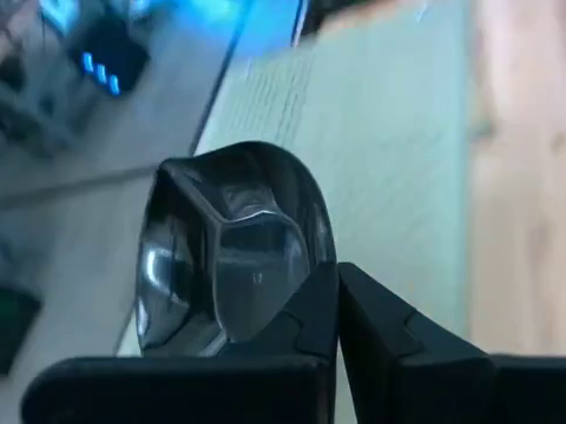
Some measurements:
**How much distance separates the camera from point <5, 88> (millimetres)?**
3203

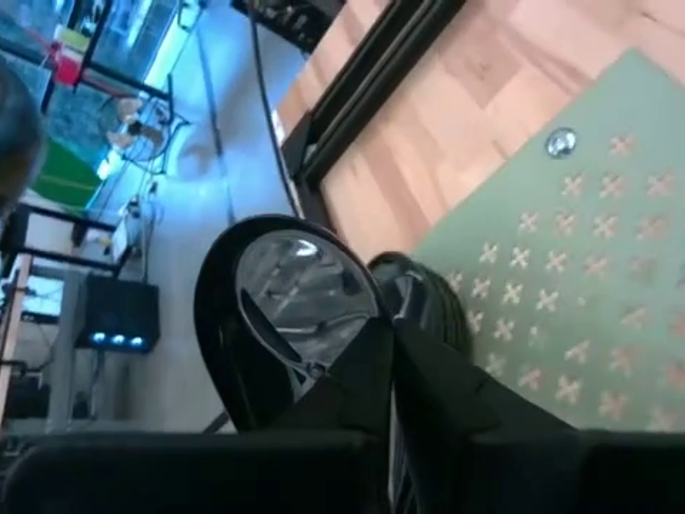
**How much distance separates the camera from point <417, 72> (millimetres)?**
433

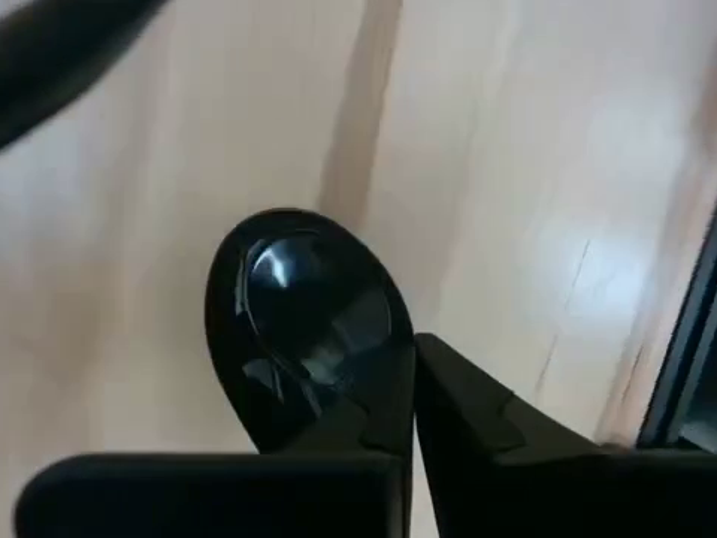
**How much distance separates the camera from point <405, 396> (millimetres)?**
74

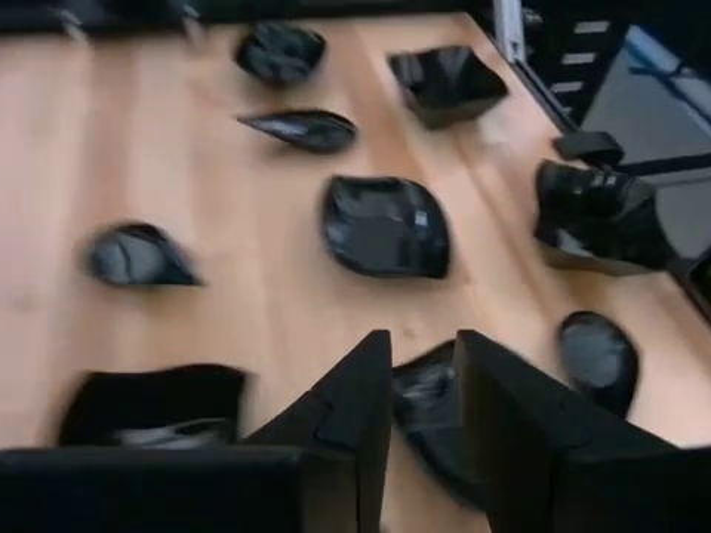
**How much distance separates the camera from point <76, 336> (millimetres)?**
288

